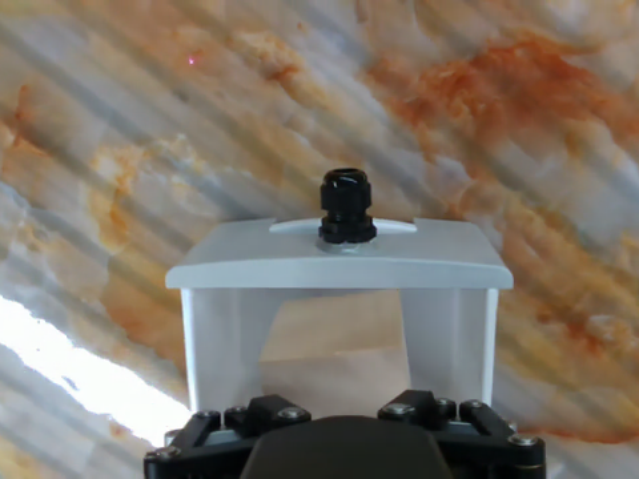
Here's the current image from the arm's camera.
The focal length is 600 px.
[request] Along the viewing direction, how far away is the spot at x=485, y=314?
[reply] 29.6 centimetres
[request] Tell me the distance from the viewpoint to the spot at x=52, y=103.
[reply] 37.3 centimetres
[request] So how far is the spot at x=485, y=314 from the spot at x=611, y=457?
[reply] 20.5 centimetres
